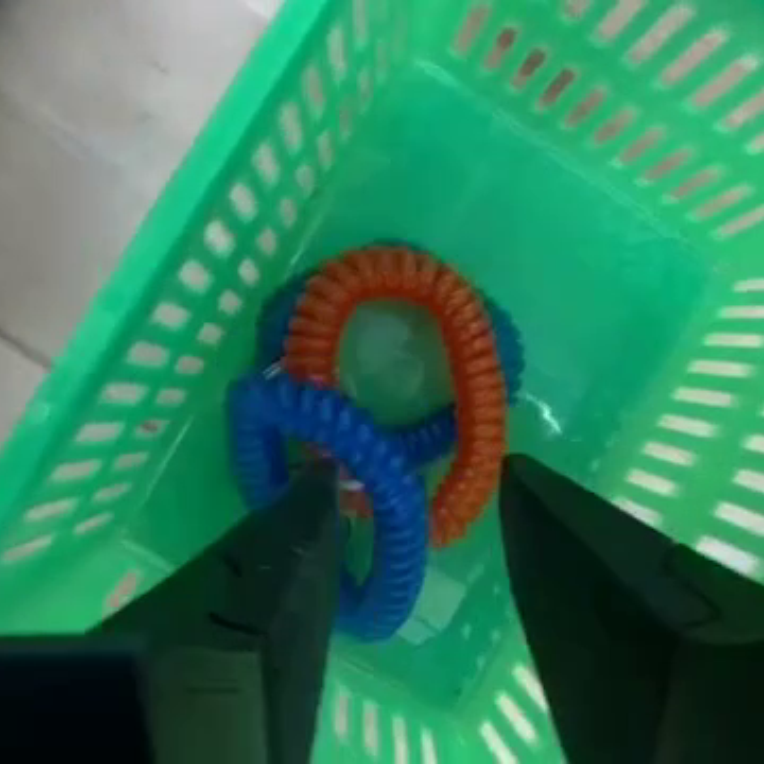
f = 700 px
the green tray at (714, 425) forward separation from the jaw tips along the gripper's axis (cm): 3.1
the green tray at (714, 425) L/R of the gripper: right
